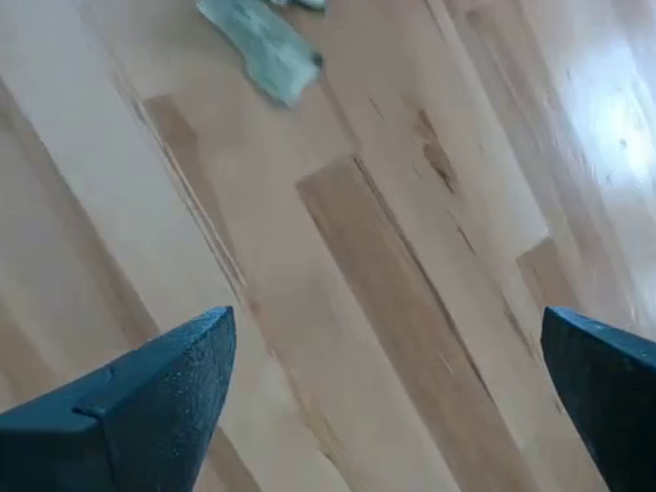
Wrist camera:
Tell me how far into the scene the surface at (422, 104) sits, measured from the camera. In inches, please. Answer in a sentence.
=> In this image, the depth of the surface at (422, 104) is roughly 9.7 in.
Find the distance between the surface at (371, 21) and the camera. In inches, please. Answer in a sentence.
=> The surface at (371, 21) sits 9.4 in from the camera.
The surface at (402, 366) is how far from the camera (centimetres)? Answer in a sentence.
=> Along the camera's viewing axis, the surface at (402, 366) is 23.9 cm out.
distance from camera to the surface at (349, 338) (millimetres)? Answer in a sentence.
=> The estimated depth of the surface at (349, 338) from the camera is 230 mm.
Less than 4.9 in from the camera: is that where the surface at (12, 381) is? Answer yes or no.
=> no
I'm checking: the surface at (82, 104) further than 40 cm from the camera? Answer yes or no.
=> no
